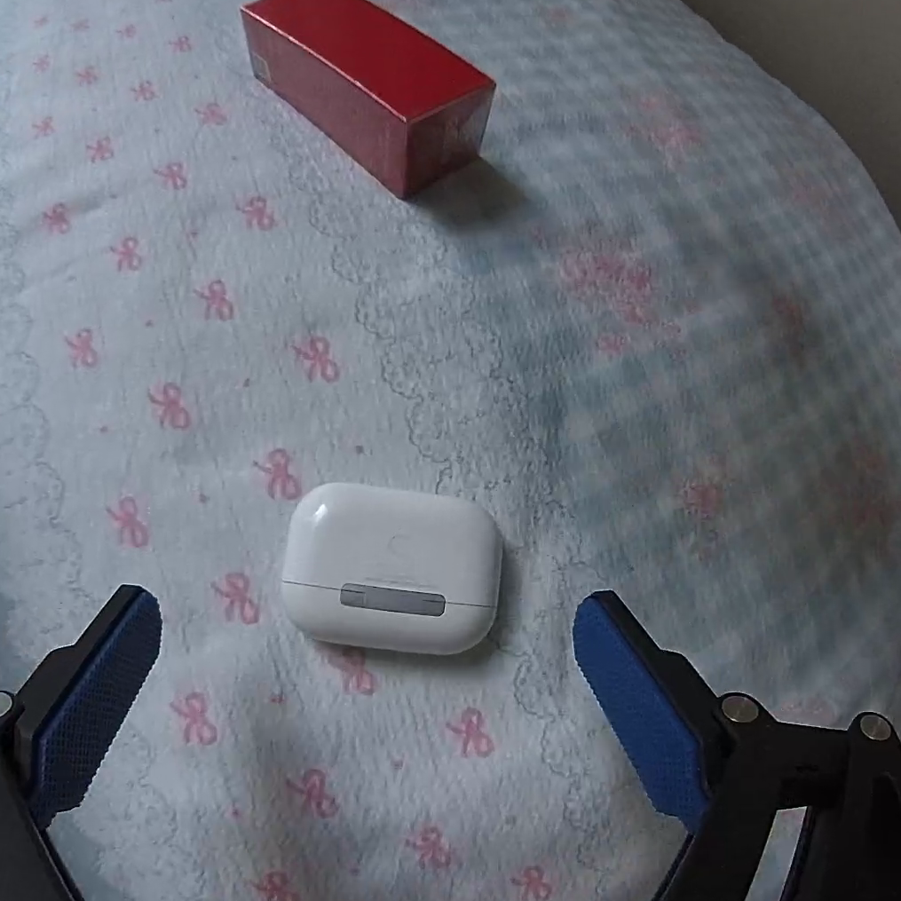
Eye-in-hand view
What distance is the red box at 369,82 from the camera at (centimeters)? About 14.8 centimeters from the camera.
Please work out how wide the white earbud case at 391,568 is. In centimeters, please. 5.7 centimeters wide.
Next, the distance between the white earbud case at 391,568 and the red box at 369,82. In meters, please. Best guess: 0.148 meters.
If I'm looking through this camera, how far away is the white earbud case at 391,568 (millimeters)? Maybe 134 millimeters.
